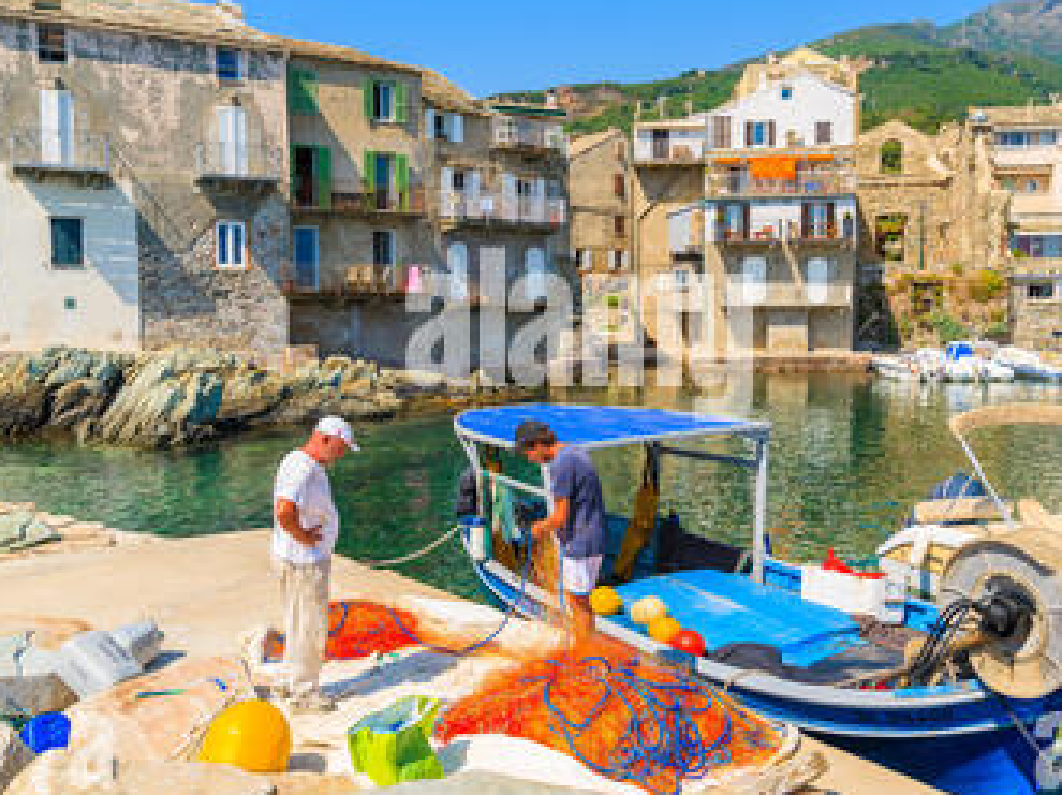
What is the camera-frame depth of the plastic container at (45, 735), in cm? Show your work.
Edge pixels: (19, 738), (71, 724)
Physical size parallel to the image plane ~ 35.0 cm
Size in the image = sqrt((71 - 19)**2 + (738 - 724)**2) = 54 px
Focal length ~ 900 px
Distance from the camera = focal length * physical size / size in the image = 900 * 35.0 / 54 = 583.3 cm
